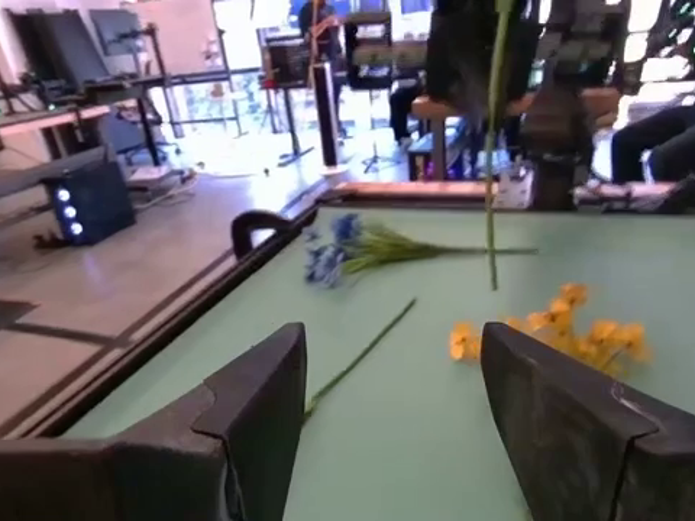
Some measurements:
**Question:** How far off is point column 212, row 128 from whoever took this picture?
**Answer:** It's roughly 16.0 ft from the lens.

**Question:** depth of point column 12, row 191
**Answer:** 9.0 ft or so.

**Question:** In this picture, how far from the camera is point column 81, row 239?
**Answer:** That's 10.1 ft.

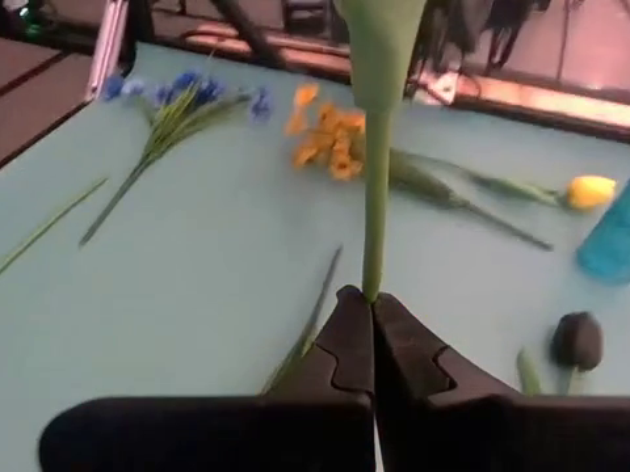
**Question:** How far off is point column 260, row 341 from whoever took this picture?
**Answer:** It's roughly 1.1 ft from the lens.

**Question:** depth of point column 572, row 307
**Answer:** 1.2 ft or so.

**Question:** In this picture, how far from the camera is point column 478, row 244?
**Answer:** That's 1.4 ft.

